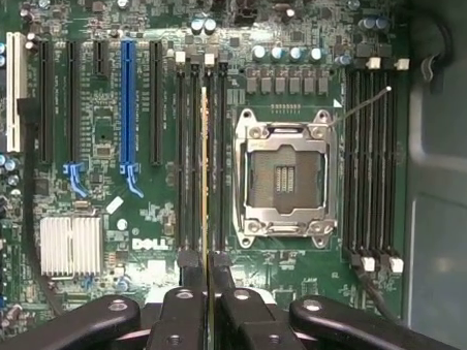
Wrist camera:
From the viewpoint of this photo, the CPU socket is 29.9 centimetres away.
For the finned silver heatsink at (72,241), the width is 4.5 centimetres.
